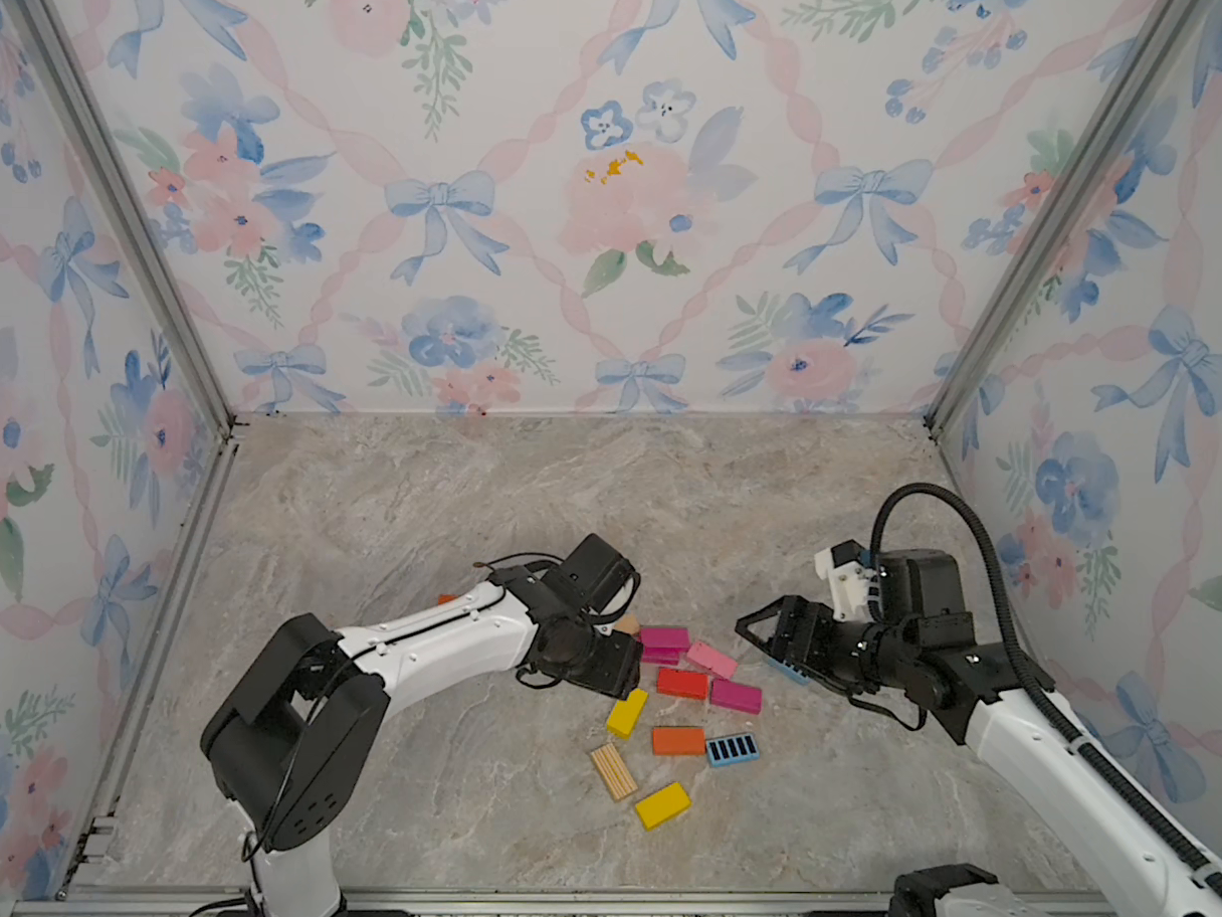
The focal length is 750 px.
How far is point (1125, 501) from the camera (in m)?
0.896
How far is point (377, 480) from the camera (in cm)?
115.7
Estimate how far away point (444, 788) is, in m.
0.863
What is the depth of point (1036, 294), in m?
1.042
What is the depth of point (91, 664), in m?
0.925
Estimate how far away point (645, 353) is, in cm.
118.7
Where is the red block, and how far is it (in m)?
(675, 682), 0.946 m
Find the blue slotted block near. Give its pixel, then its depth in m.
(741, 748), 0.882 m
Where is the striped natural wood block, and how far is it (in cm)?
(616, 776), 86.1 cm
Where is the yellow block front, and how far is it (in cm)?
(673, 800), 85.2 cm
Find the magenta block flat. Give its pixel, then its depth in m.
(726, 692), 0.935 m
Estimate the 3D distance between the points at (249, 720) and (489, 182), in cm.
74.1
